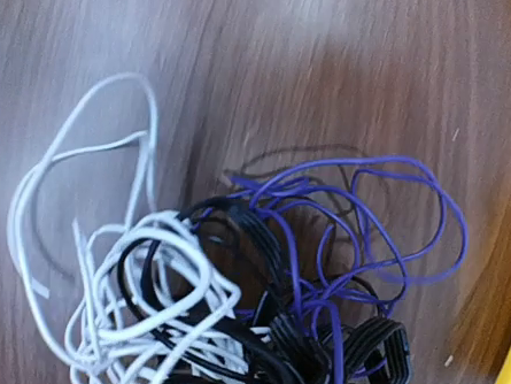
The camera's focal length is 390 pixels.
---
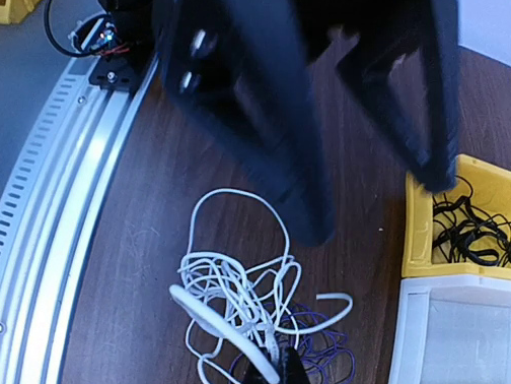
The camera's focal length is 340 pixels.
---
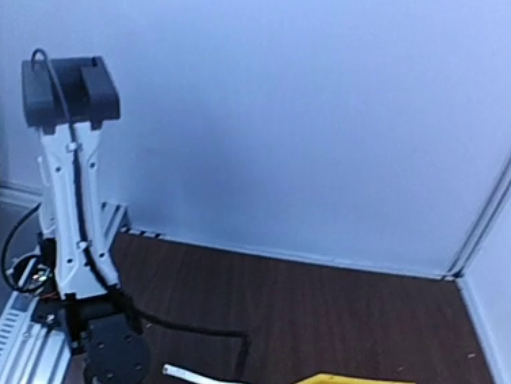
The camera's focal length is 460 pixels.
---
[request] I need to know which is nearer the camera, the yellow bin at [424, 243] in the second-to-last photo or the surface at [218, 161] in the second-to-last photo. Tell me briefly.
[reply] It looks like the yellow bin at [424, 243] in the second-to-last photo is nearer.
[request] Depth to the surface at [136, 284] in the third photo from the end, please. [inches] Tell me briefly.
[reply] Roughly 5.6 inches from the viewpoint.
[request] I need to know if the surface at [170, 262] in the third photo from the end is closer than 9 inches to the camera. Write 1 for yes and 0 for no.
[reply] 1
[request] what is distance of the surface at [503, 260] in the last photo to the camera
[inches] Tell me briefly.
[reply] Estimated at 31.7 inches.
